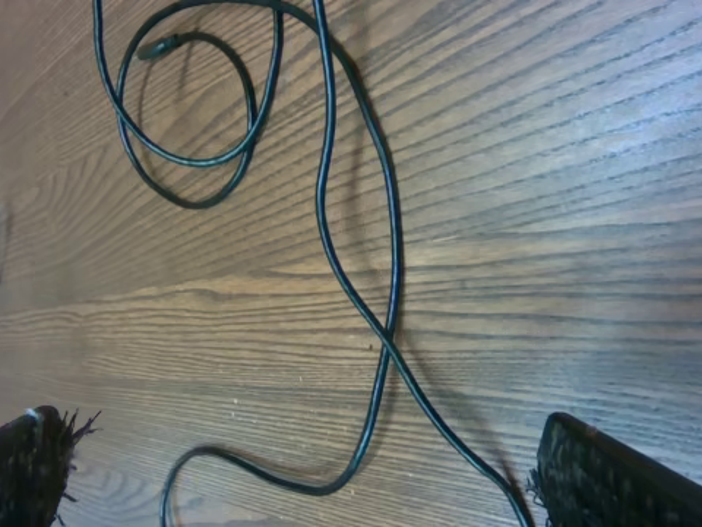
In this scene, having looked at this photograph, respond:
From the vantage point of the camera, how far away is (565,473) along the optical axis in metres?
0.089

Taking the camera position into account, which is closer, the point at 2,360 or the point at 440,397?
the point at 440,397

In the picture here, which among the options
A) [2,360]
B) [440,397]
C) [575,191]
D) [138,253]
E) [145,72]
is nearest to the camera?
[575,191]

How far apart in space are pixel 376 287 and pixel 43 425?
0.584 ft

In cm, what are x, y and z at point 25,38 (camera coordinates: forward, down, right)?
(41.9, -21.2, -30.7)

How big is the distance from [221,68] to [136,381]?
260 millimetres

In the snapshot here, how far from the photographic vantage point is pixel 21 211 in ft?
1.536

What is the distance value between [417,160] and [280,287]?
0.112 m

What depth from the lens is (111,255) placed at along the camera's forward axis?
0.379m

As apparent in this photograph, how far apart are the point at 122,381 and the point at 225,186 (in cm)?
21.7

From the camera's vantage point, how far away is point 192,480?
357mm

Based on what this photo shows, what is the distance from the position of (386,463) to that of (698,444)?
0.448ft

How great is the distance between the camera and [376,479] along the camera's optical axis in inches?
10.29

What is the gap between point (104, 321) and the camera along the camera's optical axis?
0.400 m

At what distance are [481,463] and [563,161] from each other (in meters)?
0.138

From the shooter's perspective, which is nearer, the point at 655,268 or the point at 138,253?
the point at 655,268

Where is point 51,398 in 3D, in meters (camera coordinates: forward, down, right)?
(0.481, 0.145, -0.321)

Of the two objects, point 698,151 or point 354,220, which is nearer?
point 698,151

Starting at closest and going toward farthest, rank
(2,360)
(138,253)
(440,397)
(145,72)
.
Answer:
(440,397) → (145,72) → (138,253) → (2,360)

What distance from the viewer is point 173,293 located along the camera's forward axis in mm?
340

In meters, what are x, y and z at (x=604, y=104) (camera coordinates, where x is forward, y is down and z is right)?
(0.182, -0.059, 0.093)

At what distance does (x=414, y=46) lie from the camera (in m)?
0.218

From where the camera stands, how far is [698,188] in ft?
0.561
